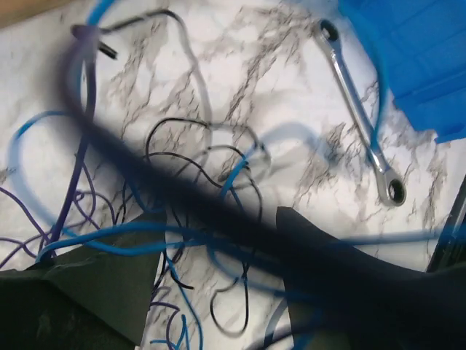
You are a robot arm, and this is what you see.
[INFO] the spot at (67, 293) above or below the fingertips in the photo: below
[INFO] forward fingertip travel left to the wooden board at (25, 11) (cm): 13.0
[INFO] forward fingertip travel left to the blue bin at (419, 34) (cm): 23.4
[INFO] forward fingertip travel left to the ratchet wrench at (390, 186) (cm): 12.1
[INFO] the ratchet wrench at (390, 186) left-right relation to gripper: right
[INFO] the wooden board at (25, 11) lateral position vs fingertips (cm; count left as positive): +13.7
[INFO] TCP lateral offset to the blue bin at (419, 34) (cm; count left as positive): -20.7
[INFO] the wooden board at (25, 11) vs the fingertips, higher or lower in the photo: higher
